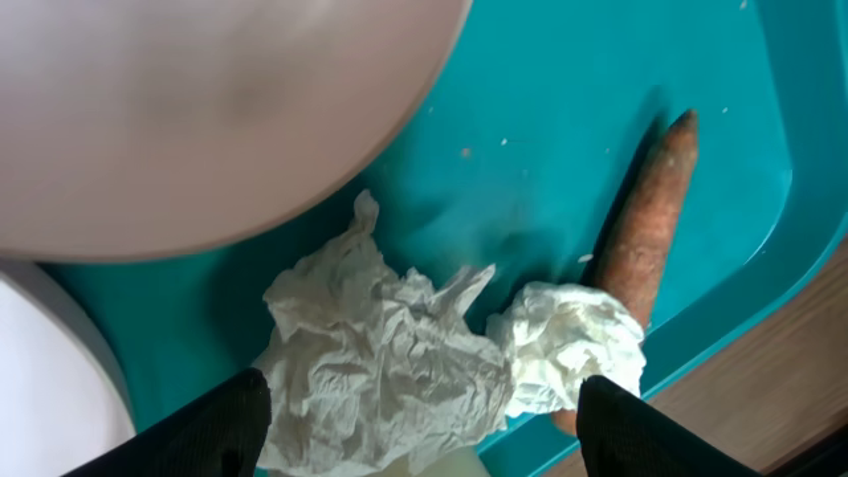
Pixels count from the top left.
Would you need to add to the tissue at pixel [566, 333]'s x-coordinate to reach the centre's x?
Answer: No.
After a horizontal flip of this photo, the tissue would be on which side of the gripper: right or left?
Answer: Left.
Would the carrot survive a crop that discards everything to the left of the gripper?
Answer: Yes.
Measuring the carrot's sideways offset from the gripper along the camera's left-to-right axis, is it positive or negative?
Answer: Positive.
